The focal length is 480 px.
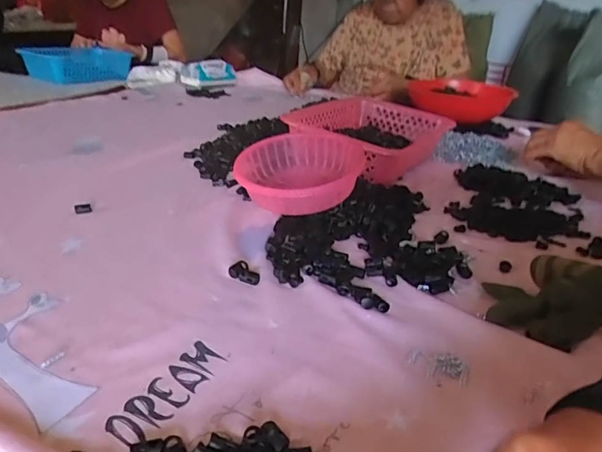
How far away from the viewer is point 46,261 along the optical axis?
0.488 metres

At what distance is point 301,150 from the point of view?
692 mm

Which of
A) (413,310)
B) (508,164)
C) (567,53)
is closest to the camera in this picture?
(413,310)

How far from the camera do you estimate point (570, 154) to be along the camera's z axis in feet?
2.396

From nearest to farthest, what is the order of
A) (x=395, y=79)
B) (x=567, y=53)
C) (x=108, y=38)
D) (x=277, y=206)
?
(x=277, y=206)
(x=395, y=79)
(x=108, y=38)
(x=567, y=53)

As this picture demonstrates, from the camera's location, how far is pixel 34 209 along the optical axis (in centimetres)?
58.5

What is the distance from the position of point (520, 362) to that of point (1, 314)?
0.440 m

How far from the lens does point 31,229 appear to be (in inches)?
21.35

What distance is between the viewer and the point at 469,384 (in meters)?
0.376

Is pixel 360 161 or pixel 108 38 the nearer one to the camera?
pixel 360 161

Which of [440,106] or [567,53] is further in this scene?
[567,53]

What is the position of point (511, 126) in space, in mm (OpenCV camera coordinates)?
(472, -224, 1094)

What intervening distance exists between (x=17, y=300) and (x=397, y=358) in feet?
1.116

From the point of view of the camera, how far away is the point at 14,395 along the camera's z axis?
32.9cm

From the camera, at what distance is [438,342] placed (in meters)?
0.411

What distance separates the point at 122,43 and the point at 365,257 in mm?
1391

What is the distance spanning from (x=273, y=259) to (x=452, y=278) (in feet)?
0.625

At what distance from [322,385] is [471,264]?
0.261 metres

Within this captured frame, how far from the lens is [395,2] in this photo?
1.271 metres

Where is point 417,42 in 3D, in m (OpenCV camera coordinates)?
(0.310, -0.487, 1.290)

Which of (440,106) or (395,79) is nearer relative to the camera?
(440,106)

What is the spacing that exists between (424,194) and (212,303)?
15.39 inches

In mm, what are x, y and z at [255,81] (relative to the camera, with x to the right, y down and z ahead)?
(-132, -415, 1380)
